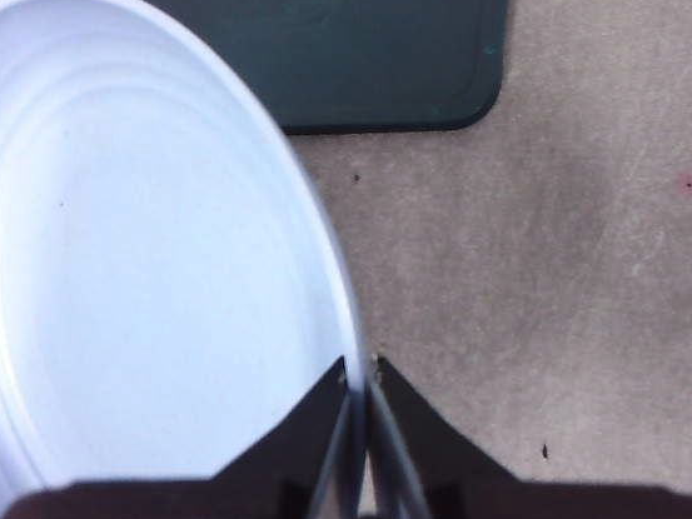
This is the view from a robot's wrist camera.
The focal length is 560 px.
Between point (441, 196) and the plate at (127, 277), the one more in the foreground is the plate at (127, 277).
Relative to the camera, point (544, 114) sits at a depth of 27.7 centimetres.
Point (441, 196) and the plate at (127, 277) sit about 16.1 centimetres from each other.
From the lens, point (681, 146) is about 25.0 centimetres away.
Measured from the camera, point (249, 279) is 16.1 centimetres away.
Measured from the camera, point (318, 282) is 14.4 centimetres away.
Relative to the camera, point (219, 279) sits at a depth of 16.8 centimetres.
